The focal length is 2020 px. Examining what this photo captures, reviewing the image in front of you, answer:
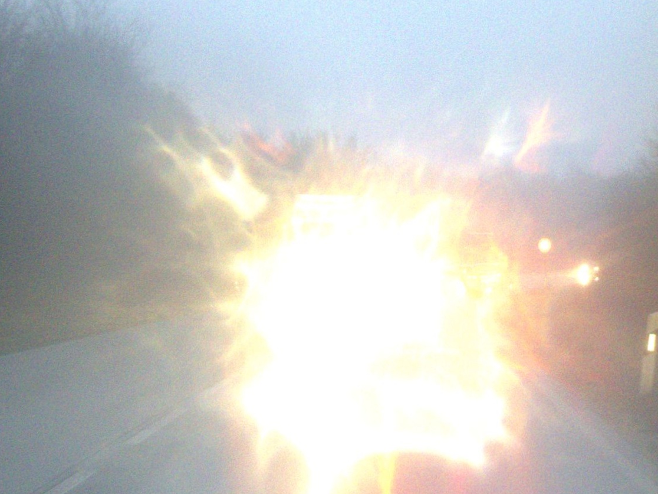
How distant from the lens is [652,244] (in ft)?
64.9

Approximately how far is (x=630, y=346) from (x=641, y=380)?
1.47m

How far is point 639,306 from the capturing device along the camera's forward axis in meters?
19.6

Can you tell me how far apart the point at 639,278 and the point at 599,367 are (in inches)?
37.7

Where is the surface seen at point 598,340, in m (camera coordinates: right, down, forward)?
(2.65, 0.91, 19.75)

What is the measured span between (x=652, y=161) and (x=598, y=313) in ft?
5.15

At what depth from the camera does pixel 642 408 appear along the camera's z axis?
19.7 metres

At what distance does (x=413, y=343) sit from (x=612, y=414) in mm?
9318

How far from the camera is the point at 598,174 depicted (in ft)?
64.6

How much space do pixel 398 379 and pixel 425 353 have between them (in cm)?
54

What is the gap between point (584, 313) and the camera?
65.0ft

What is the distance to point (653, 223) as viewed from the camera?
19.7m

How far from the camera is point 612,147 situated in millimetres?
19746

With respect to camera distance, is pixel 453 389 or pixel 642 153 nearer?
pixel 642 153

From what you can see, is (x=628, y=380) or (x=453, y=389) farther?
(x=453, y=389)

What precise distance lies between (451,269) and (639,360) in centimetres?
979

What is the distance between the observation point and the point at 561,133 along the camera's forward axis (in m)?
20.0

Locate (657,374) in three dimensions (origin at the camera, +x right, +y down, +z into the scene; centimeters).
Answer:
(347, 134, 2121)

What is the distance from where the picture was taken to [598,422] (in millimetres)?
19661

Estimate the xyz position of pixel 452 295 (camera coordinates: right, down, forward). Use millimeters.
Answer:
(1783, 705, 29138)
